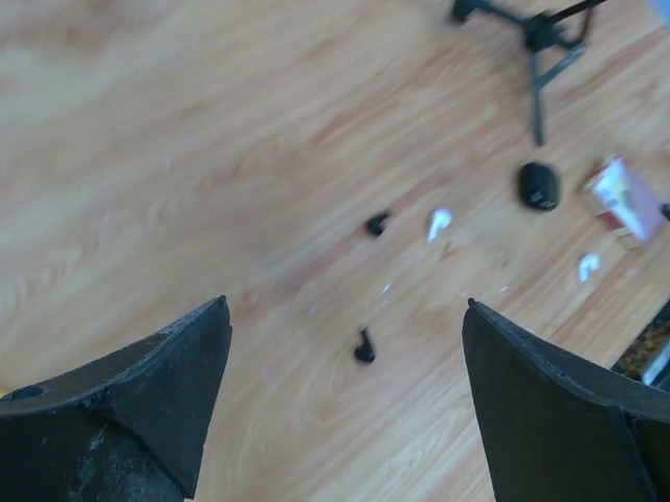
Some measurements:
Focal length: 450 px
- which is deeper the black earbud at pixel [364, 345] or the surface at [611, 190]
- the surface at [611, 190]
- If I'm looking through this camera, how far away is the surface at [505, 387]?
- 0.108 m
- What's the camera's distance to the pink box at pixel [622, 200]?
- 0.490 m
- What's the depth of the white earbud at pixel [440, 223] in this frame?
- 0.441 m
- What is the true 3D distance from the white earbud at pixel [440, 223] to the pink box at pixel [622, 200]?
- 0.225 m
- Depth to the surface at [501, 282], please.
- 0.450 m
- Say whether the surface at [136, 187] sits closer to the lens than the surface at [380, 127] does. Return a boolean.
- true
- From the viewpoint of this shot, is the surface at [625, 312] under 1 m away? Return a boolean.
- true
